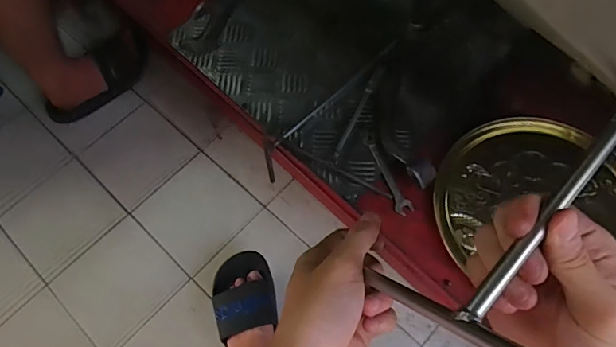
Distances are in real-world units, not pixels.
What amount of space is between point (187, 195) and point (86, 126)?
30.9 cm

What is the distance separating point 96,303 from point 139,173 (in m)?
0.279

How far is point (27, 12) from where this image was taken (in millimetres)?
868

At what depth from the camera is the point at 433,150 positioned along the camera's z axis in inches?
24.40

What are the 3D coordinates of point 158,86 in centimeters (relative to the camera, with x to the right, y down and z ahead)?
(-35.7, -20.8, 107.7)

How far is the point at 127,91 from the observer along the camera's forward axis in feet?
3.507

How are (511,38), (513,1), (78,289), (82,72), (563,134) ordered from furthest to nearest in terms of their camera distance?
(82,72), (78,289), (511,38), (563,134), (513,1)

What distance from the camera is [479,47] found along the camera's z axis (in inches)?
27.14

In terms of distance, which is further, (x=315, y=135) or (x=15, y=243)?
(x=15, y=243)

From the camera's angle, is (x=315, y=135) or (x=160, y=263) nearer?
(x=315, y=135)

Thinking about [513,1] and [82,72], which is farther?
[82,72]

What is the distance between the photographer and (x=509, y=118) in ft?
2.061

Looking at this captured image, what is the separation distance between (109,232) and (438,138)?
687 millimetres

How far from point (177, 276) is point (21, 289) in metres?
0.313

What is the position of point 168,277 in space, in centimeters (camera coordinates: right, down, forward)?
(-27.2, 20.2, 87.8)

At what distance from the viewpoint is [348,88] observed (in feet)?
2.153

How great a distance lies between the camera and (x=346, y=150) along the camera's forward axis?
1.985ft

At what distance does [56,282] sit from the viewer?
0.892 meters

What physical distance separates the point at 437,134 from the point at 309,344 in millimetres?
442

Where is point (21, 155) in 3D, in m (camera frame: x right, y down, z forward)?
(-0.648, -0.041, 1.020)

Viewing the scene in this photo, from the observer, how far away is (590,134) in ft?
1.992

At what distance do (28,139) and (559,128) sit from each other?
1.066 m

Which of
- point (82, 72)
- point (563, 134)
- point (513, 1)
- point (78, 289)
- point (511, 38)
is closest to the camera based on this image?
point (513, 1)
